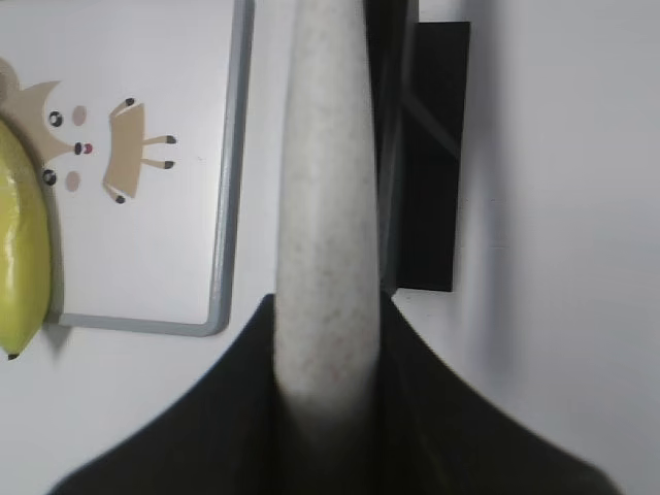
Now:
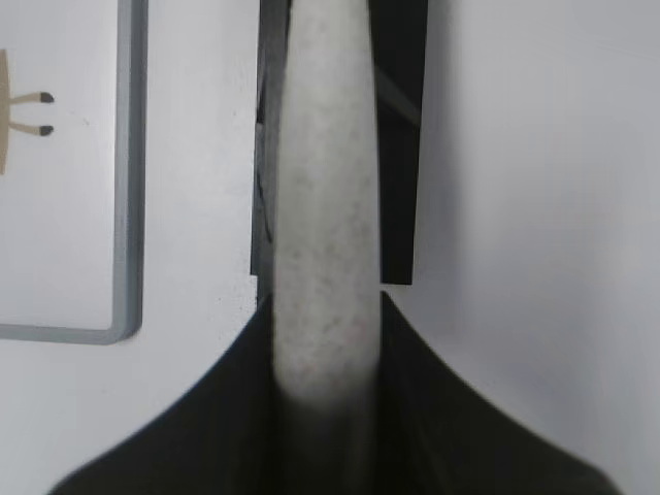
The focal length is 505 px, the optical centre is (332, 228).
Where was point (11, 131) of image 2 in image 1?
[143, 165]
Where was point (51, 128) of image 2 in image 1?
[172, 163]
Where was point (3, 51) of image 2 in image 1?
[141, 104]
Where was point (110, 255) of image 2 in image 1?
[210, 262]
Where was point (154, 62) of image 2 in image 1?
[252, 114]
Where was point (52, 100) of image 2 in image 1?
[174, 142]
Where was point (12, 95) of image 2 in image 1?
[146, 138]
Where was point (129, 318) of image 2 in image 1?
[220, 316]
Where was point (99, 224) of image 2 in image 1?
[203, 237]
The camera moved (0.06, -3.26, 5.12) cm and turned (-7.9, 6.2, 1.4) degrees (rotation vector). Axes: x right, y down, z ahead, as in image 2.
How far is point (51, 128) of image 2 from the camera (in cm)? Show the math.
Match in image 1: (172, 163)
Lens distortion: small
Corrected for the turn = (172, 163) rotated by (7.9, -6.2, -1.4) degrees = (101, 91)
Disparity in x = 101 - 51 = 50 px
Pixels from centre = 101 - 332 = -231 px
Depth = (focal length * move right - pixels from centre * move ahead) / disparity = (505 * 0.06 - (-231) * 5.12) / 50 = (30.3 - (-1182.72)) / 50 = 1213.02 / 50 = 24.3 cm
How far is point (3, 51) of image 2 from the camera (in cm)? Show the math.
Match in image 1: (141, 104)
Lens distortion: small
Corrected for the turn = (141, 104) rotated by (7.9, -6.2, -1.4) degrees = (61, 24)
Disparity in x = 61 - 3 = 58 px
Pixels from centre = 61 - 332 = -271 px
Depth = (focal length * move right - pixels from centre * move ahead) / disparity = (505 * 0.06 - (-271) * 5.12) / 58 = (30.3 - (-1387.52)) / 58 = 1417.82 / 58 = 24.4 cm
